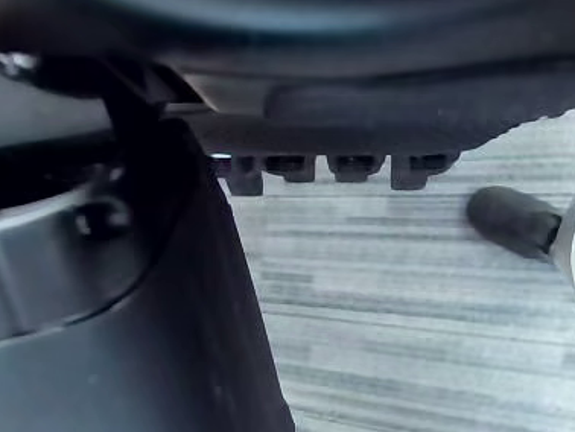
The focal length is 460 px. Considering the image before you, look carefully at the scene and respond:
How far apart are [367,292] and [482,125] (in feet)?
1.752

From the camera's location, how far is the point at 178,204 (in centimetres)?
5.6

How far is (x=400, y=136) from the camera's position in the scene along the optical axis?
89 millimetres

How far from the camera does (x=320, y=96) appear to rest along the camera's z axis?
65 millimetres

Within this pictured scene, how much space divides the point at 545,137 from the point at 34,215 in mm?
591

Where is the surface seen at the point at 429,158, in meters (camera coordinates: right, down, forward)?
(0.035, -0.014, 0.117)

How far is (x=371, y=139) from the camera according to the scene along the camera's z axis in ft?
0.301

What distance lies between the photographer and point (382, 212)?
23.87 inches

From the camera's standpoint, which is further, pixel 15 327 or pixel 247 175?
pixel 247 175

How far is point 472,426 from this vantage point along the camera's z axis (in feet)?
1.729

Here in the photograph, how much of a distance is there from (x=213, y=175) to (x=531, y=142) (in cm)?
55.8

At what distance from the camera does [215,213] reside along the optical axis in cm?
6.3

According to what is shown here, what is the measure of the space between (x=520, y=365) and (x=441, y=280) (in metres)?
0.131

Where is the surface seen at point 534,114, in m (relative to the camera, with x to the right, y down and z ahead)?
(0.041, -0.016, 0.078)

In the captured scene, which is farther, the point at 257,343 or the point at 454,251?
the point at 454,251

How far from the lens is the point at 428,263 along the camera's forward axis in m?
0.573

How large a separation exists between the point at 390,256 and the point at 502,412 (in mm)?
229

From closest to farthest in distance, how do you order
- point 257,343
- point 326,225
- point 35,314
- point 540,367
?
point 35,314
point 257,343
point 540,367
point 326,225

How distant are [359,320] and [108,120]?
580mm

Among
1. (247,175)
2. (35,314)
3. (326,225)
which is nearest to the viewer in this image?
(35,314)

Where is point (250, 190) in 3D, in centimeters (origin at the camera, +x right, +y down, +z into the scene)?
(-1.1, -0.7, 14.1)

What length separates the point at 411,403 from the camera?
55.8cm

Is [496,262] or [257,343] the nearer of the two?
[257,343]
